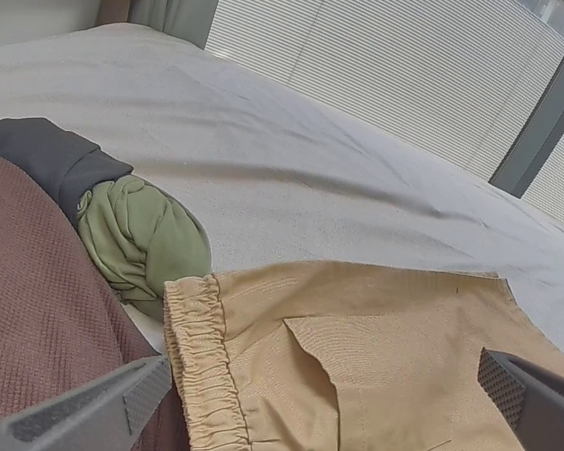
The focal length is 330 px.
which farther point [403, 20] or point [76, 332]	point [403, 20]
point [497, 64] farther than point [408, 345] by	776 millimeters
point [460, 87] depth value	1098 millimeters
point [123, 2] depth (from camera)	870 millimeters
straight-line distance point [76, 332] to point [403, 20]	1257 millimeters
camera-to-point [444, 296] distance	358 millimeters
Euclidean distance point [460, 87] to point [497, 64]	188 millimeters
